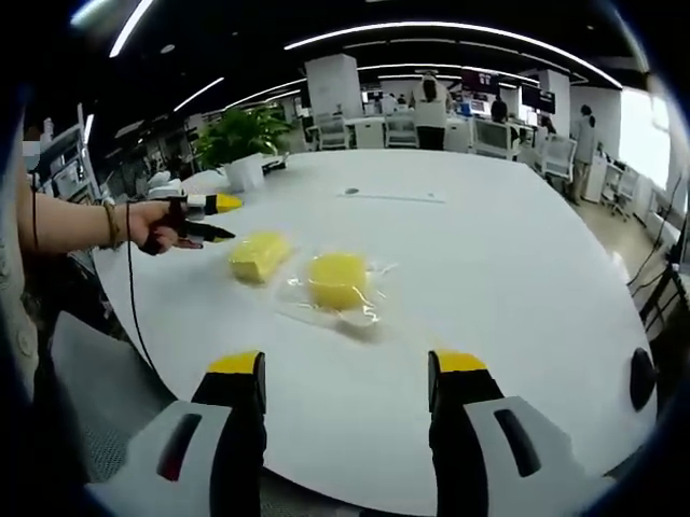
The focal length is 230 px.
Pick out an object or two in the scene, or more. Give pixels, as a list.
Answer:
- loose clear bag (336, 291)

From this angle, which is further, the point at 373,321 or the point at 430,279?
the point at 430,279

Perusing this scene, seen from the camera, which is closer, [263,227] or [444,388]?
[444,388]

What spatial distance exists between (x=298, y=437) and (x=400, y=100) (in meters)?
6.899

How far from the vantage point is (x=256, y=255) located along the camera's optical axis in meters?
0.345

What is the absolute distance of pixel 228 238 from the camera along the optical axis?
0.388m

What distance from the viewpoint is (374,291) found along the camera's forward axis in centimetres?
30.8

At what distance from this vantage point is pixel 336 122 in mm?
3048

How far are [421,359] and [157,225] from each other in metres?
0.417

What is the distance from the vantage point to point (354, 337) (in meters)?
0.254

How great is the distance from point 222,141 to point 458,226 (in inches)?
30.37

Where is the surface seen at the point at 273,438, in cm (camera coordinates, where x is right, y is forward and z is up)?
(-7.2, 15.9, -18.0)

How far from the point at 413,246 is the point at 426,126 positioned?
8.595 ft

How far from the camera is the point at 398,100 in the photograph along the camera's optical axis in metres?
5.161

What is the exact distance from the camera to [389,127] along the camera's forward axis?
9.410ft

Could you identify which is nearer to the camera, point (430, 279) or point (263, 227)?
point (430, 279)

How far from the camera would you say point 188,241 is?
0.337 metres

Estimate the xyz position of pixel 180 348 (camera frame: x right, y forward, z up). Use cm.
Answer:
(-24.7, 24.9, -13.9)
